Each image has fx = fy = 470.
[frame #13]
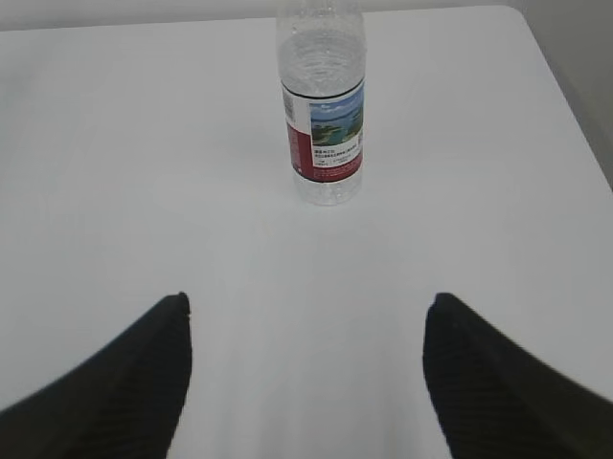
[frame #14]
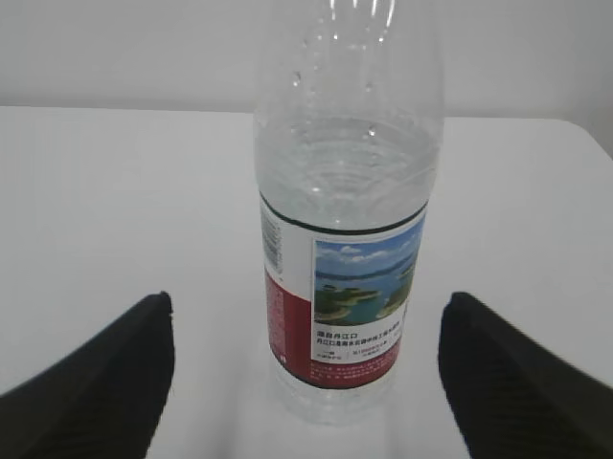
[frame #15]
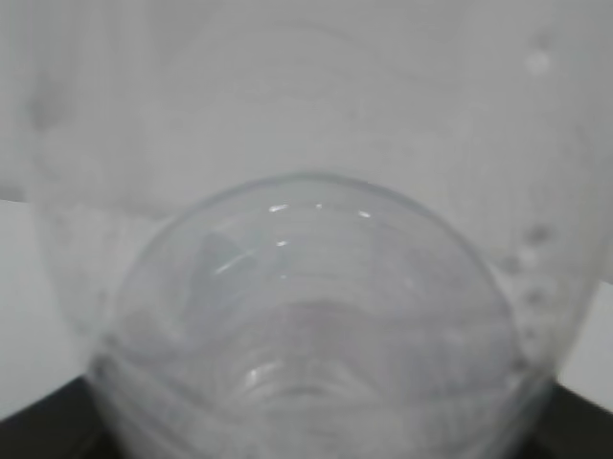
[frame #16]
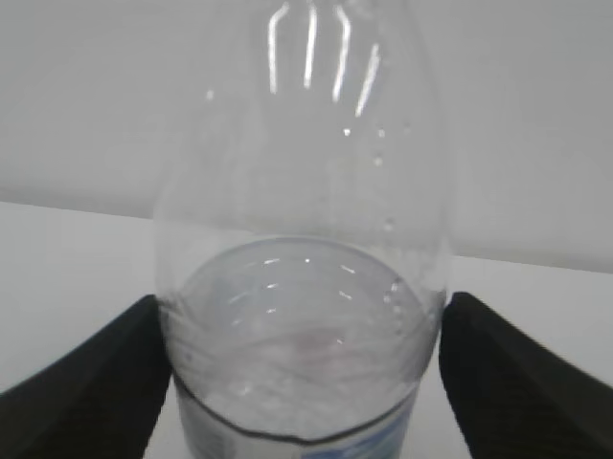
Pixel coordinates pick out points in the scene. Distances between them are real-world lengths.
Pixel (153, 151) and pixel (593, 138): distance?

About 29.7cm

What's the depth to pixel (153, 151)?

About 34.5cm

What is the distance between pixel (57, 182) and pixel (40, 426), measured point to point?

About 34.8cm

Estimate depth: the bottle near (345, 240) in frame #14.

About 15.2cm

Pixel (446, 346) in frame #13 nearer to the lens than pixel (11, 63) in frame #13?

Yes

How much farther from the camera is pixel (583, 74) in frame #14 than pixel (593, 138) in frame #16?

16.0cm

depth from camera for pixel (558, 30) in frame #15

About 34.1cm

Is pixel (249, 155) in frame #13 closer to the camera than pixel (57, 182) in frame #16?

No

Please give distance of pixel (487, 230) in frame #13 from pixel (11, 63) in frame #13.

About 59.0cm

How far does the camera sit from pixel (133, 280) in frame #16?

About 30.1cm

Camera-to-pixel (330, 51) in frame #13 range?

About 31.2cm

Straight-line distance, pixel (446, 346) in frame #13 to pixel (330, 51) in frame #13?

About 24.9cm

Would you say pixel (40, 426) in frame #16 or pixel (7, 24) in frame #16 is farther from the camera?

Pixel (7, 24) in frame #16

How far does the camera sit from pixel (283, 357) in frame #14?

About 20.5cm

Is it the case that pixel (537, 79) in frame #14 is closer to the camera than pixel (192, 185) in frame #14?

No

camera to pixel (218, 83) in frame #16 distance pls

About 31.4cm

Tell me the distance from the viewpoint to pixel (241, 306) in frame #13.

About 36.5cm

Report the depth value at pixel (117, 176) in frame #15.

About 45.6cm

